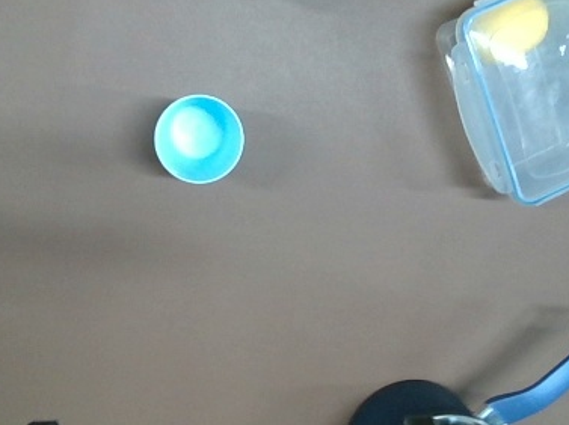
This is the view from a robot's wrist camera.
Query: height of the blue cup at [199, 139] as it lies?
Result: 51 mm
